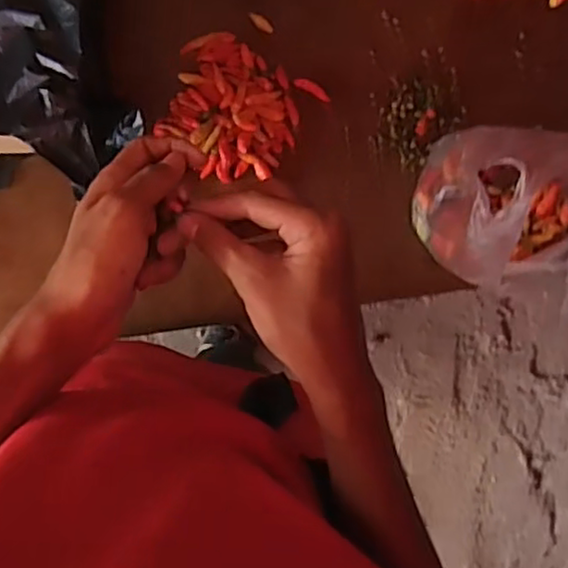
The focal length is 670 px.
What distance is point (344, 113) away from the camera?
724 mm

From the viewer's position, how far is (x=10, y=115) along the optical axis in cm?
52.6

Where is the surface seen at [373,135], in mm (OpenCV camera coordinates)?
(90, -158, 728)

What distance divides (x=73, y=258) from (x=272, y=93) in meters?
0.421

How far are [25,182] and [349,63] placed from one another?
14.25 inches

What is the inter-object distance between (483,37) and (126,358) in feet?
1.790

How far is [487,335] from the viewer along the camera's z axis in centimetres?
154.2

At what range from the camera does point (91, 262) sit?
0.331 m

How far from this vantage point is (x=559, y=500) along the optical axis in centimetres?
156.2

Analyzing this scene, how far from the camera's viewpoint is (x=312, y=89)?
71.1cm

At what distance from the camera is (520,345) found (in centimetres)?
155.6

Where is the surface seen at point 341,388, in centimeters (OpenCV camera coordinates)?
(2.7, 5.4, 35.0)

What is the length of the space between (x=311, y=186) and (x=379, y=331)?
2.683 ft

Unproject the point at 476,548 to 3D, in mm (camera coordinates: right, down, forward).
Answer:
(409, 577, 1511)

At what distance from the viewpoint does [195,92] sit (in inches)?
26.67

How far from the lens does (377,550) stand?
36.0 centimetres
